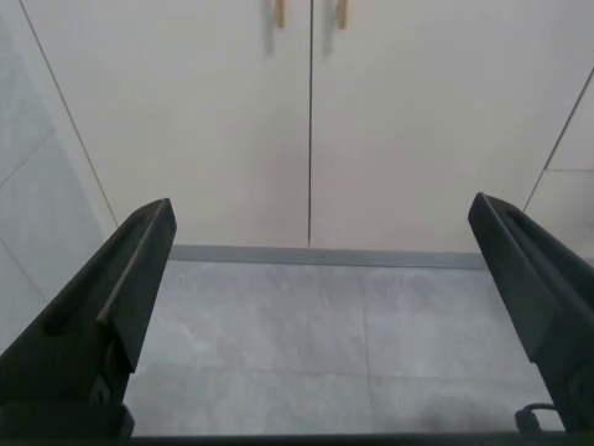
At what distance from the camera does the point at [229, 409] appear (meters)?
About 0.766 meters from the camera.
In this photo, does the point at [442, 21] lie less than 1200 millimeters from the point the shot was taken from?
Yes
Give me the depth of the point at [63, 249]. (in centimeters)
The camera is 73.6 centimeters from the point at [63, 249].
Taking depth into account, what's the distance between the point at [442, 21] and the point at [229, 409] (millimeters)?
Looks like 747 millimeters.
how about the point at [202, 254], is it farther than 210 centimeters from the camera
No
